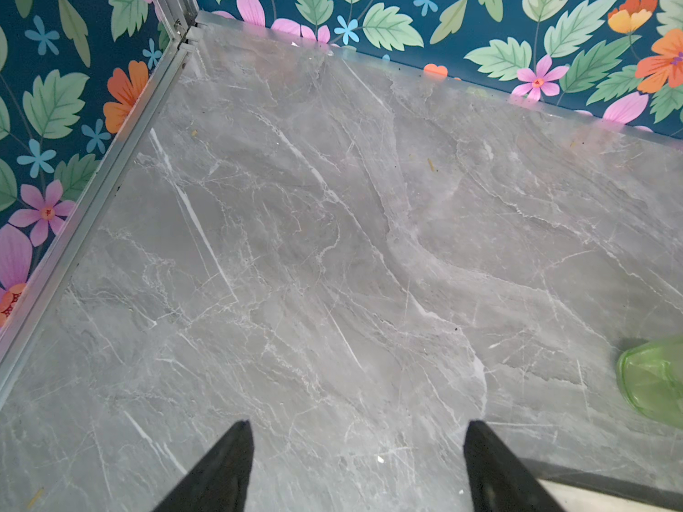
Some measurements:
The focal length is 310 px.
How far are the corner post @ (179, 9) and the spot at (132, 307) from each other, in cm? ~37.5 cm.
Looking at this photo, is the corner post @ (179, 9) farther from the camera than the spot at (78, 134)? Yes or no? Yes.
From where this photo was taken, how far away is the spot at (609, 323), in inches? ~11.4 in.
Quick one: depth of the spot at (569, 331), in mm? ~287 mm.
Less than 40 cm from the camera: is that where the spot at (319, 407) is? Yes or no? Yes.
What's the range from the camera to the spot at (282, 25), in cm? ~42.4 cm.
